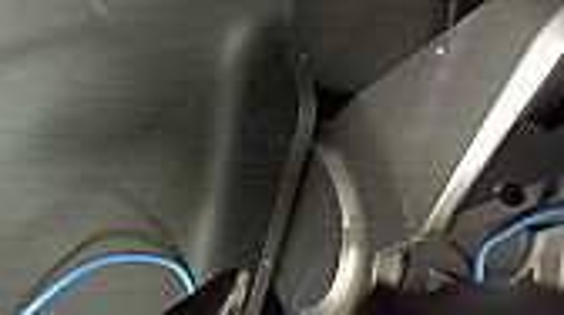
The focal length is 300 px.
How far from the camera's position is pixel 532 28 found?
11.3 centimetres

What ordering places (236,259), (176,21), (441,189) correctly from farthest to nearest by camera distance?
1. (236,259)
2. (176,21)
3. (441,189)

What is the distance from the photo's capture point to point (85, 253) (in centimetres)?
16.4

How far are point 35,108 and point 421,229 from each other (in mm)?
181

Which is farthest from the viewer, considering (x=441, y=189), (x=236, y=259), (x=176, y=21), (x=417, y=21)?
(x=417, y=21)

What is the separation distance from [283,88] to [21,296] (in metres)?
0.175

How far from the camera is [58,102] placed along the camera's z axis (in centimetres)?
14.1

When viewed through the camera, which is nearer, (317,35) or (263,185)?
(263,185)

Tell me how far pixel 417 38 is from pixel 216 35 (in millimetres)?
200

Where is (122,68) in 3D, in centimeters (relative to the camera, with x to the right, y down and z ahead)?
(-7.7, -4.9, 14.9)

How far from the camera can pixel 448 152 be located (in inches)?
4.94

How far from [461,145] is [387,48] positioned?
0.167 m

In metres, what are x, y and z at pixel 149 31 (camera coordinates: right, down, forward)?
(-0.064, -0.067, 0.150)

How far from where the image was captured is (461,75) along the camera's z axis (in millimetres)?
129

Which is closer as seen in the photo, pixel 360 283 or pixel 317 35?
pixel 360 283

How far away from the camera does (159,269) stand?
0.187 metres

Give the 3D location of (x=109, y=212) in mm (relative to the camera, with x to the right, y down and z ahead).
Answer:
(-93, 26, 165)

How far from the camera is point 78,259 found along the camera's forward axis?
0.163 metres

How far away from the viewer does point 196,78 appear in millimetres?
166

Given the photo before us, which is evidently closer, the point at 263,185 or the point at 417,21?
the point at 263,185

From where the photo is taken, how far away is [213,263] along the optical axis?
7.89 inches

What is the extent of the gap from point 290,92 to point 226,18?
56 mm

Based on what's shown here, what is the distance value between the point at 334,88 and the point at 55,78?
18.3 cm
